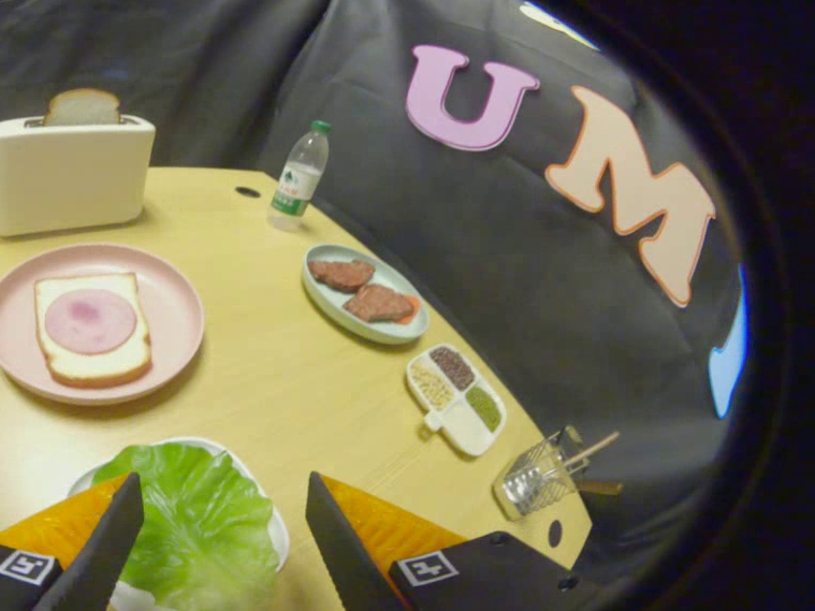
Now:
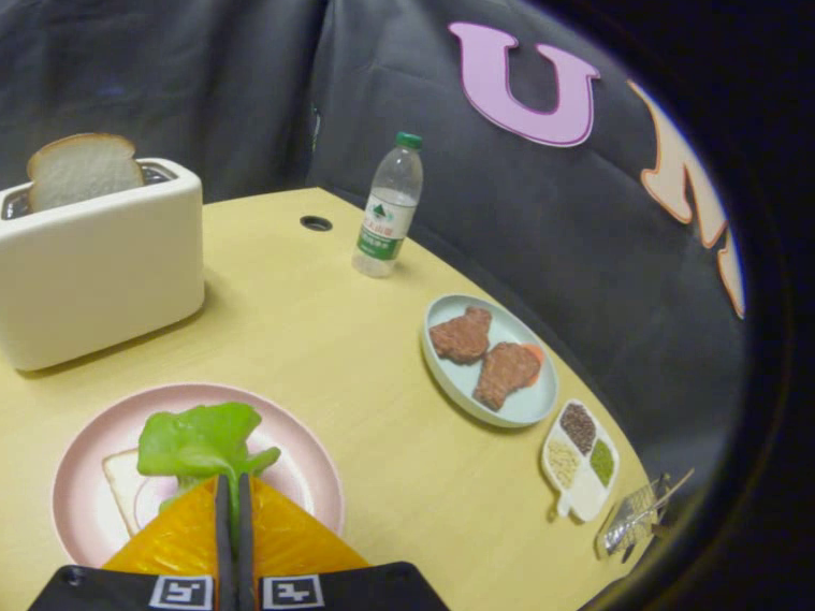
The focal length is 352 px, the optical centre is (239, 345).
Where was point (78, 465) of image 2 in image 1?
[17, 286]
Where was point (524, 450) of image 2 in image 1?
[388, 362]
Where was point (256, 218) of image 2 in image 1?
[201, 181]
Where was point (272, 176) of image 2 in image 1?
[226, 158]
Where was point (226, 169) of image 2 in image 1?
[191, 147]
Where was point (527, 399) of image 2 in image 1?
[397, 329]
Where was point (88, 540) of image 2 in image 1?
[4, 334]
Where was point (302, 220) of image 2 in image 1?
[237, 188]
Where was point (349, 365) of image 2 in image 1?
[238, 272]
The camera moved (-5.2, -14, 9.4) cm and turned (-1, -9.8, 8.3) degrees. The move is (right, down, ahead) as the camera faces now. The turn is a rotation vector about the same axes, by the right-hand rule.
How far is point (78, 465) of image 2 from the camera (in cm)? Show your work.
In image 1: (17, 286)
Lens distortion: too large to triangulate
Depth ≈ 22.0 cm
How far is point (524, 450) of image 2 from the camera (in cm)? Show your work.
In image 1: (388, 362)
Lens distortion: too large to triangulate
Depth ≈ 25.9 cm
